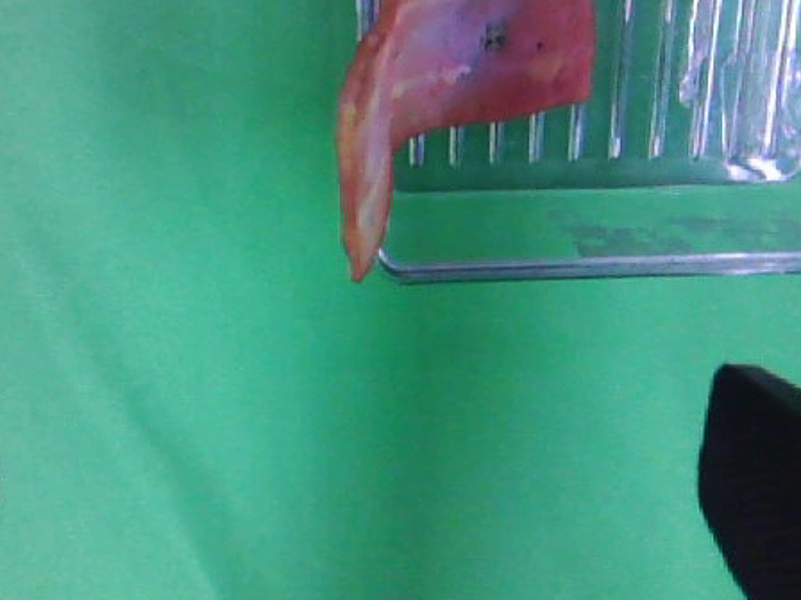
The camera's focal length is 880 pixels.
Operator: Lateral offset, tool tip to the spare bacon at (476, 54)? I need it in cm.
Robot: Approximately 3.6cm right.
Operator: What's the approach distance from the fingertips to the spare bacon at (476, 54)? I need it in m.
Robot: Roughly 0.128m.
